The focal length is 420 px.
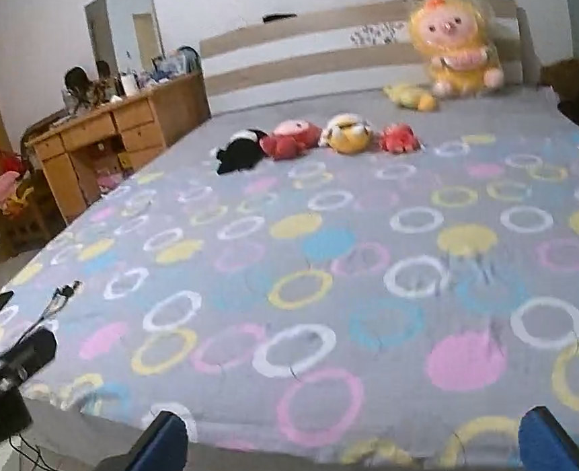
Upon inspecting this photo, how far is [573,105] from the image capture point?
4.637 feet

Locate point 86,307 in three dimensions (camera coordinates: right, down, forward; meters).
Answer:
(-0.441, 0.135, 0.806)

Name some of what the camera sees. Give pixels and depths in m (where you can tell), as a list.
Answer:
- bed (424,272): 0.626 m
- large yellow doll (454,50): 1.622 m
- black cable (54,305)

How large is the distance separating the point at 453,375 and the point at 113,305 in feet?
2.125

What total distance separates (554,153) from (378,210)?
56.4cm

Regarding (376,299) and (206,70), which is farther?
(206,70)

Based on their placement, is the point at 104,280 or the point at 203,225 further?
the point at 203,225

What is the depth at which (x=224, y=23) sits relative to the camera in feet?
7.373

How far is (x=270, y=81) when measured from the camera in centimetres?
225.4

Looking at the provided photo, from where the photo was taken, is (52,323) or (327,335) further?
(52,323)

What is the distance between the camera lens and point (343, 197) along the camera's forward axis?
95.7 centimetres

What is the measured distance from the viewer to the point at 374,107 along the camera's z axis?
1757mm

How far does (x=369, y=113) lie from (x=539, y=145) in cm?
78.9

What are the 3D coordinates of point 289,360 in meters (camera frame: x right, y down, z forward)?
(-0.002, 0.161, 0.524)

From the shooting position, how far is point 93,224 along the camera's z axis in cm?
128.6

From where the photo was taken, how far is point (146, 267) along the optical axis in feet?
2.908

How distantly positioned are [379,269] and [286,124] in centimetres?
85.1

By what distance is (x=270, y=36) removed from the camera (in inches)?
84.32
